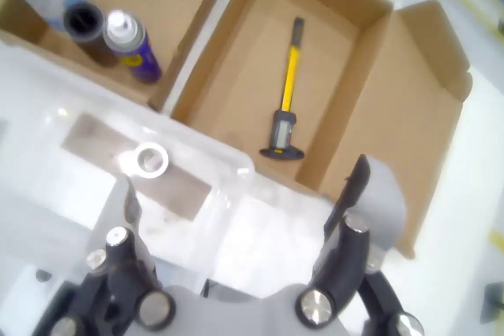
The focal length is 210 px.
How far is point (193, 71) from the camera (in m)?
0.259
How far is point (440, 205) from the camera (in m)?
0.394
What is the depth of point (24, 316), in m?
0.613
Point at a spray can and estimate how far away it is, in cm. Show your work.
Position in the image: (125, 35)
Edges: (119, 58), (147, 35)
Size in the image = √((147 - 119)² + (58 - 35)²) = 36 px
Actual size ≈ 3.9 cm
Depth = focal length · actual size / size in the image = 210 · 3.9 / 36 = 22.8 cm
